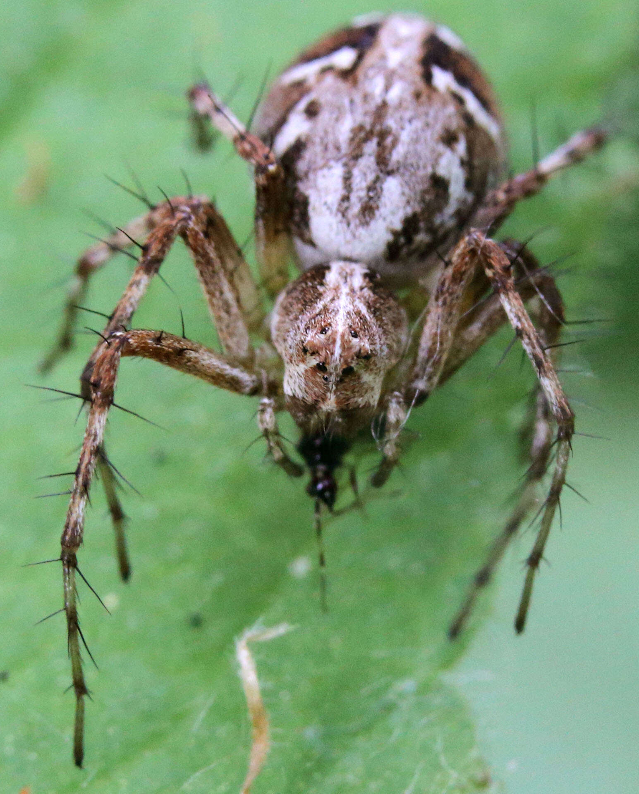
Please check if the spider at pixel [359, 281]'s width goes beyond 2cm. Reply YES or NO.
NO
